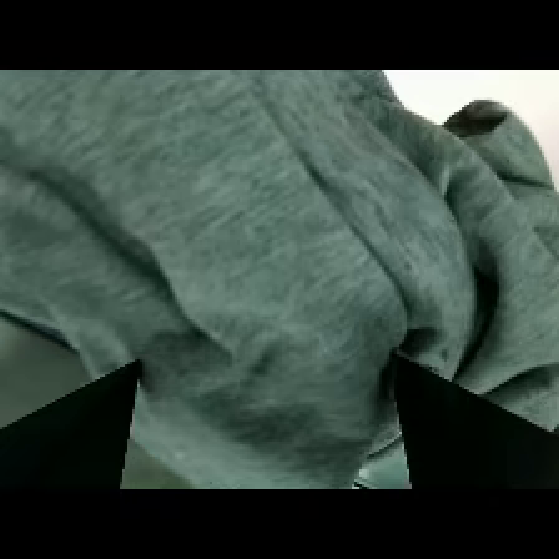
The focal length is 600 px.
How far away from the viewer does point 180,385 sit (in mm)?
126

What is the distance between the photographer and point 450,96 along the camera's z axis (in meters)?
0.165

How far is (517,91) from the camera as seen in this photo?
0.161 meters
